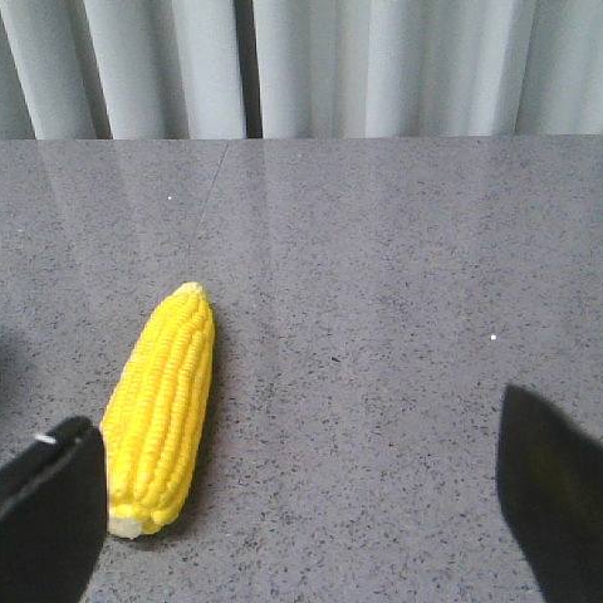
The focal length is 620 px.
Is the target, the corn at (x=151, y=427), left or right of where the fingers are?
left
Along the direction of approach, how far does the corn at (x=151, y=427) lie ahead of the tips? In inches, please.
6.2 in
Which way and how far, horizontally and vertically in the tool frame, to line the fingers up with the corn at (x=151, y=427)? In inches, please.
left 2.9 in, down 3.8 in
